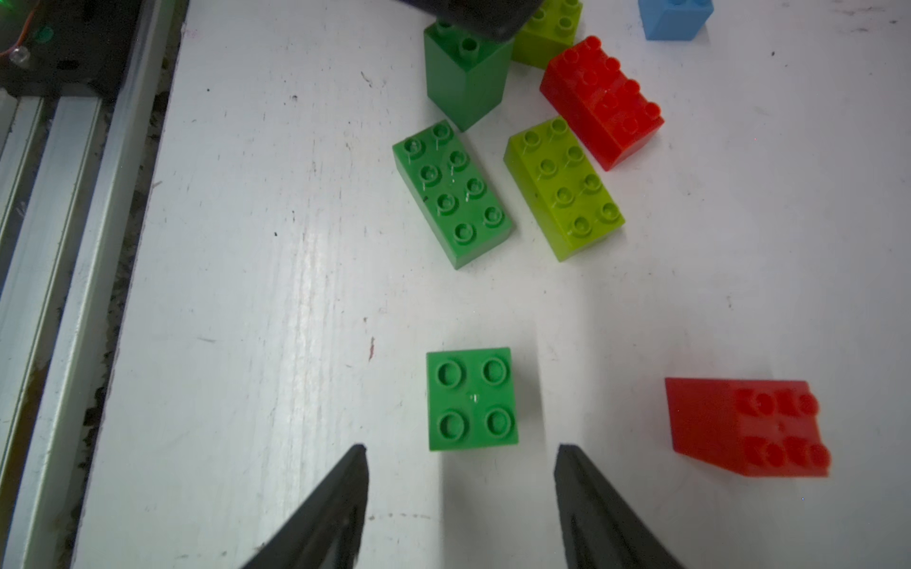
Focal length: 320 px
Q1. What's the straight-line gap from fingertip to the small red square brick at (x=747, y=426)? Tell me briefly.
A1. The separation between the fingertips and the small red square brick at (x=747, y=426) measures 11 cm.

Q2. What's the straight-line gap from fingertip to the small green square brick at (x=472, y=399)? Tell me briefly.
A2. The separation between the fingertips and the small green square brick at (x=472, y=399) measures 2 cm.

